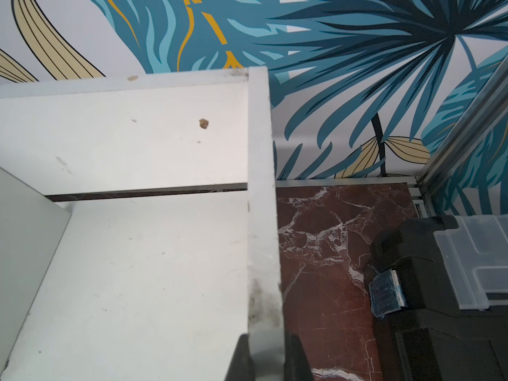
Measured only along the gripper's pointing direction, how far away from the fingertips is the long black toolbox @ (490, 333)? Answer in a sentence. In the pointing direction, the distance still to close between the jaws and the long black toolbox @ (490, 333) is 9.5 centimetres.
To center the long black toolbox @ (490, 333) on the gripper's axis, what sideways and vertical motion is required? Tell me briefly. You'd move 20.7 centimetres right and 11.1 centimetres down.
